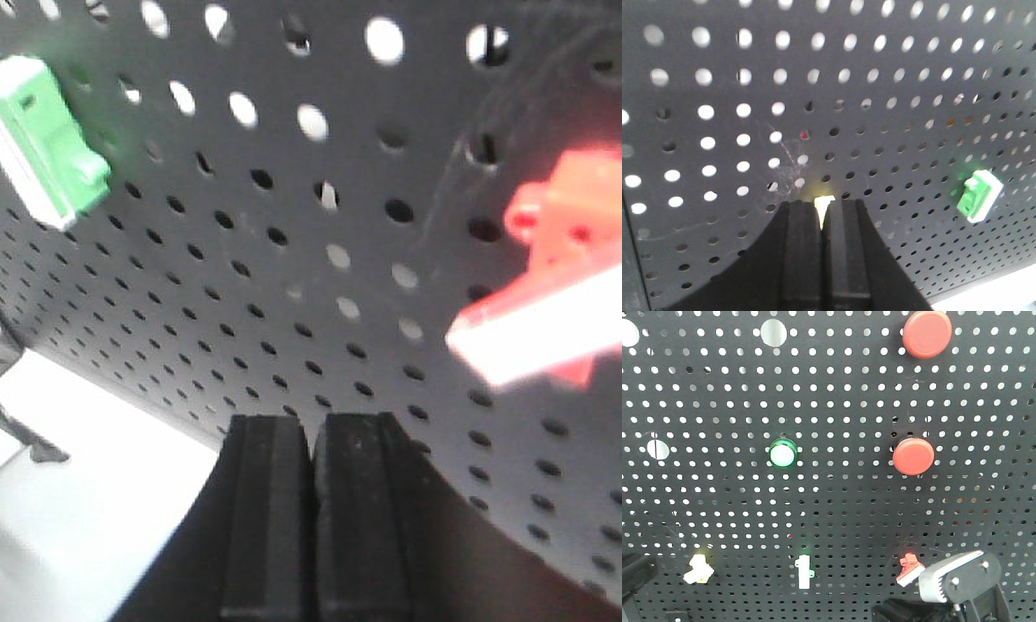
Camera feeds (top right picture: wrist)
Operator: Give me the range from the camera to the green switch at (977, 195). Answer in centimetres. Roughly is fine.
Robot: 24 centimetres
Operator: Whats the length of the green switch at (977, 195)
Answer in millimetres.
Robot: 39 millimetres
